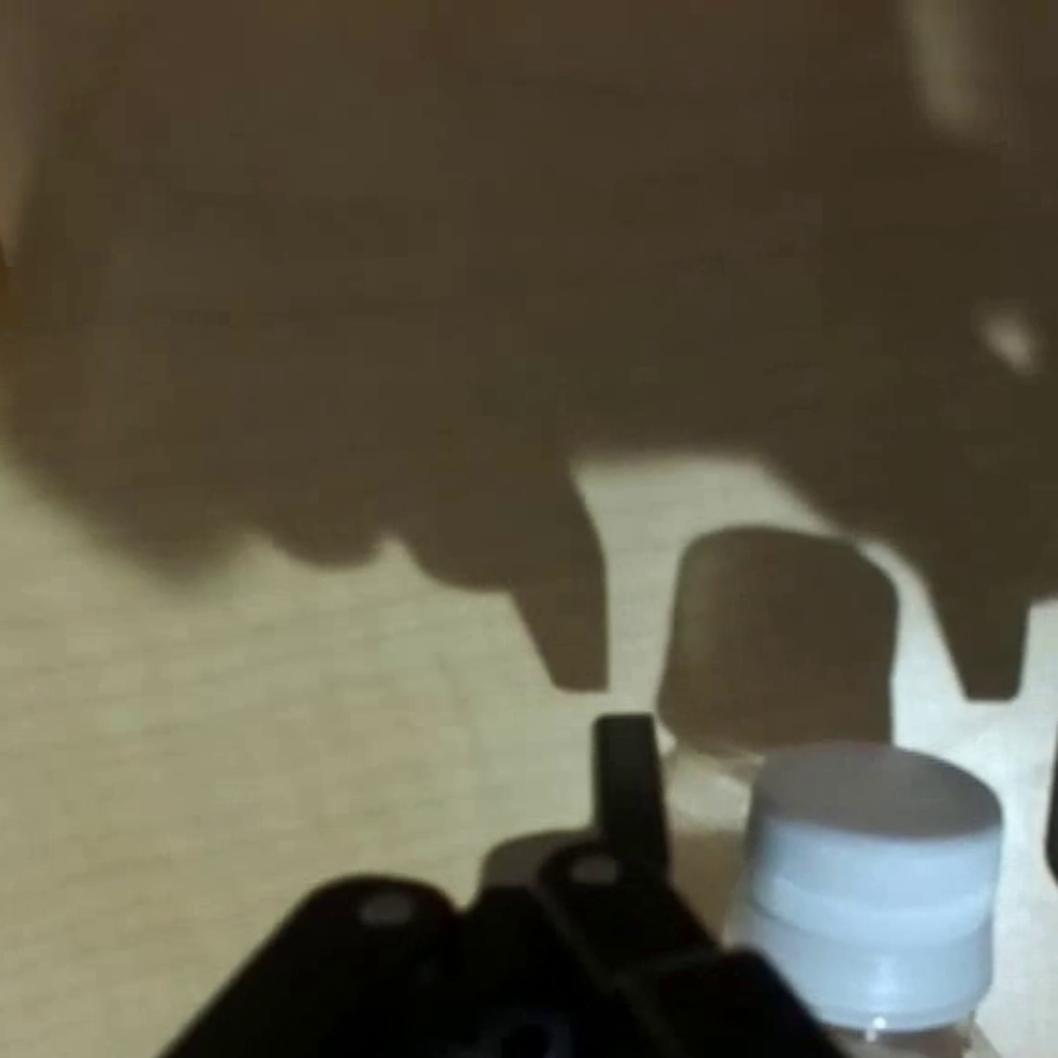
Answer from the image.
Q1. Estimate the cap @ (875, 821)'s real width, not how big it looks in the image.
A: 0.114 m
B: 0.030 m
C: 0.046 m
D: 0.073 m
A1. B

